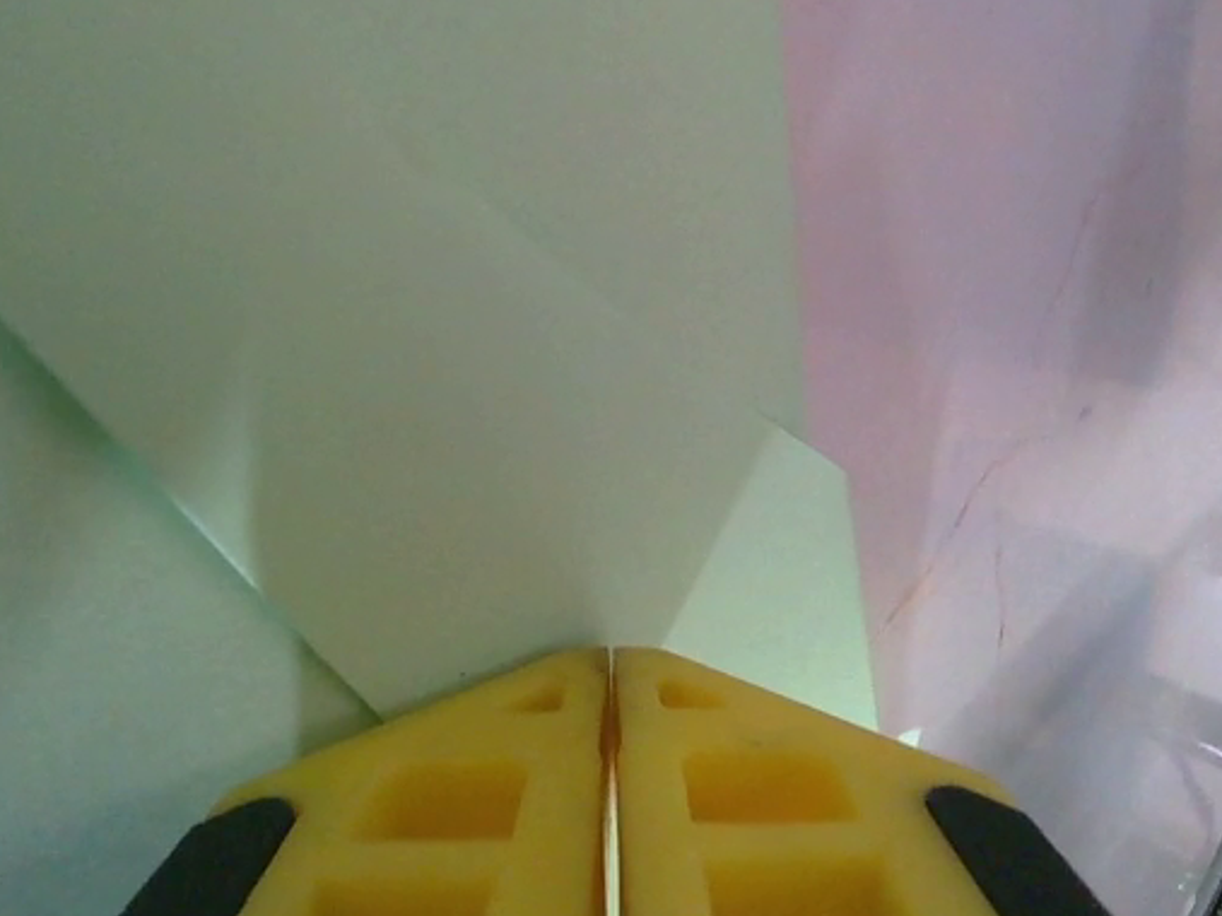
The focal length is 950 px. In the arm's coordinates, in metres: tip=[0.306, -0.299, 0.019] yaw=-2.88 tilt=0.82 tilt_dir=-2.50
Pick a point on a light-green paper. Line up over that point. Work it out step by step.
Light-green paper: at (497, 372)
Where the gripper would land: (591, 687)
Error right in the image: about -0.012 m
Error up in the image: about 0.034 m
Image right, in the arm's axes = (cos(yaw), sin(yaw)) = (cos(-2.88), sin(-2.88)) = (-0.966, -0.259)
Image up, in the arm's axes = (-sin(yaw), cos(yaw)) = (0.259, -0.966)
Move = error right * image right + error up * image up = -0.012 * (-0.966, -0.259) + 0.034 * (0.259, -0.966) = (0.020, -0.030) m
Target = tip + move = (0.306, -0.299) + (0.020, -0.030) = (0.326, -0.329) m
Length of the move = sqrt(0.020^2 + (-0.030)^2) = 0.036 m
Lined up already (within 0.02 m)? 0.036 >= 0.02, so no
